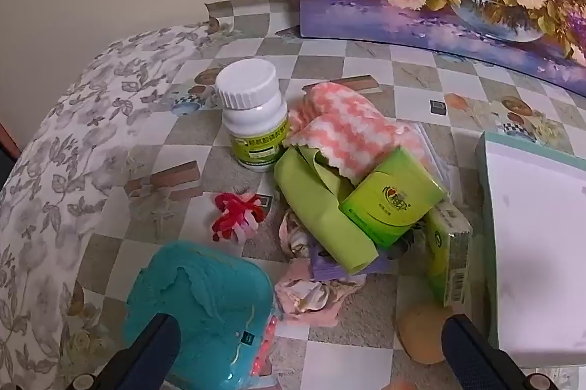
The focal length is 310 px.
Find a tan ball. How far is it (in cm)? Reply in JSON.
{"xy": [420, 323], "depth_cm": 21.8}
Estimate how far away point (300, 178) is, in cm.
24.3
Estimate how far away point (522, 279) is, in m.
0.234
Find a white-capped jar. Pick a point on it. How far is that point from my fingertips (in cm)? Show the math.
Where the fingertips would meet: pixel (308, 308), depth ≈ 13.1 cm
White-capped jar: pixel (255, 110), depth ≈ 23.4 cm
Forward = object depth - fingertip depth = 23.4 - 13.1 = 10.3 cm
Right of the fingertips ≈ -4.3 cm
Down from the fingertips ≈ -12.9 cm
Straight-line distance = √(forward² + right² + down²) = √(10.3² + (-4.3)² + (-12.9)²) = 17.1 cm
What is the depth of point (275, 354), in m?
0.226
